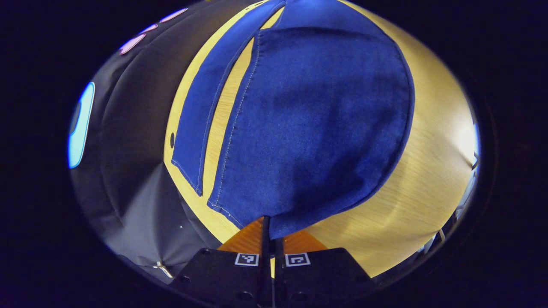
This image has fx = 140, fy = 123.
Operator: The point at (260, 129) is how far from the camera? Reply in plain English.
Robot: From the viewpoint of this photo, the point at (260, 129) is 14.4cm away.
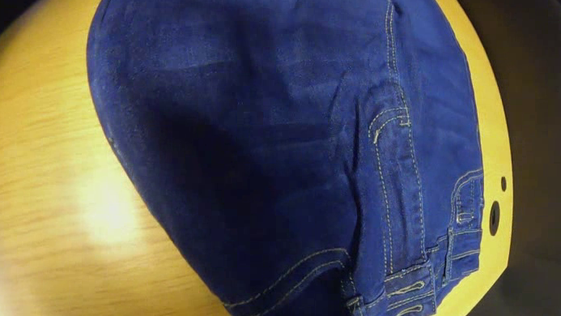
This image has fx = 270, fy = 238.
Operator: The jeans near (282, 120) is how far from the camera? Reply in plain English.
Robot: From the viewpoint of this photo, the jeans near (282, 120) is 12.1cm away.
